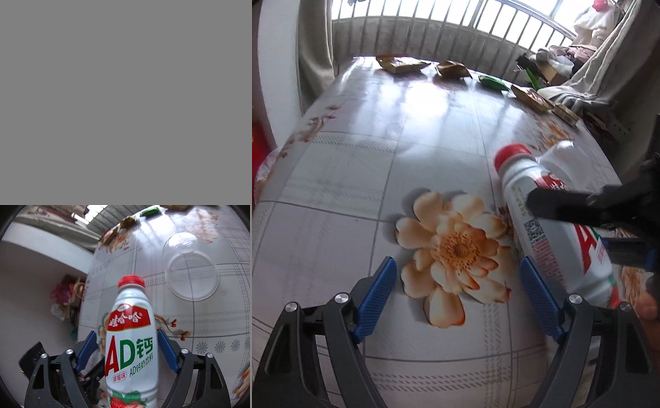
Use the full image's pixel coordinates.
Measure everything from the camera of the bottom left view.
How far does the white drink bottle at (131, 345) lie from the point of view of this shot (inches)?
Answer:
2.9 inches
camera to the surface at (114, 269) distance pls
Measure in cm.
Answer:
21.8 centimeters
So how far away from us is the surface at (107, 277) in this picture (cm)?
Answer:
22.9 centimeters
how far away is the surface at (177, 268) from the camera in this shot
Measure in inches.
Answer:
4.5 inches
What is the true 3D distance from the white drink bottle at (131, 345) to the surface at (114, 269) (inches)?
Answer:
7.6 inches
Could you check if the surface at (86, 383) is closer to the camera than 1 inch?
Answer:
no
